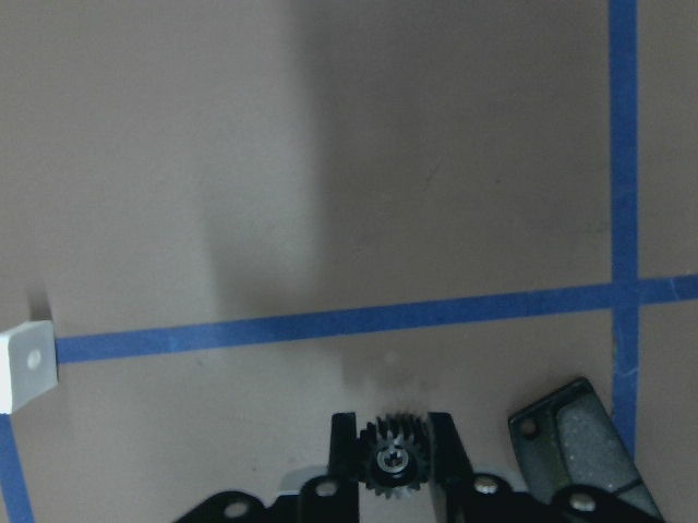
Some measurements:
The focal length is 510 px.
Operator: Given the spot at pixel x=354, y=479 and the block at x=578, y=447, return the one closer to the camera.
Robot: spot at pixel x=354, y=479
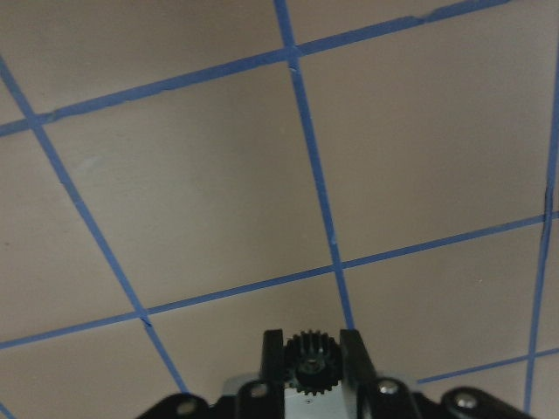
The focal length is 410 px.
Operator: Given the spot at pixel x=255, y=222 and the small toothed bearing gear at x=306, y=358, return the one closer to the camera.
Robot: small toothed bearing gear at x=306, y=358
